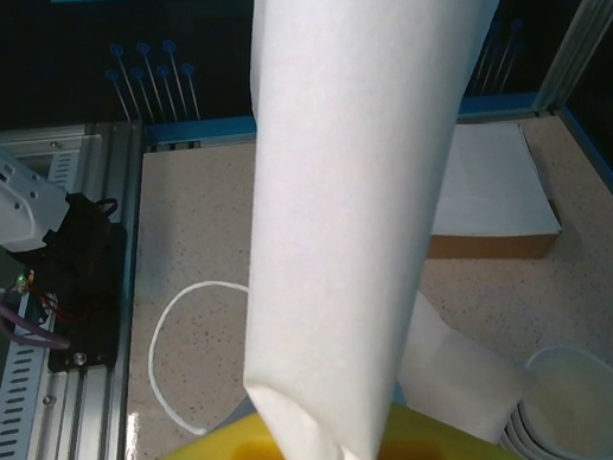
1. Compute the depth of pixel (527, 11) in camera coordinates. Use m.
0.716 m.
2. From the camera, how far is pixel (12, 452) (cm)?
47.7 cm.
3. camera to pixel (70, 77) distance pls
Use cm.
70.2 cm.
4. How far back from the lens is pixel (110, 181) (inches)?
27.3 in.
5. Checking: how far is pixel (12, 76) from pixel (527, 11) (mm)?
779 mm.
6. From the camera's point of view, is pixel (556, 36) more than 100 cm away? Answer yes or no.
No.
